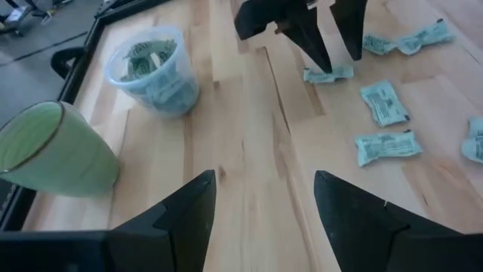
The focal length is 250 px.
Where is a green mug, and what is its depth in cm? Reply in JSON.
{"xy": [59, 159], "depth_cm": 23.3}
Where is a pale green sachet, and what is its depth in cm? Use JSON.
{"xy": [391, 143], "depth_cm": 22.9}
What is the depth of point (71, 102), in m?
0.437
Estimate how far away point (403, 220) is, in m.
0.063
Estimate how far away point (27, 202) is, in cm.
32.7
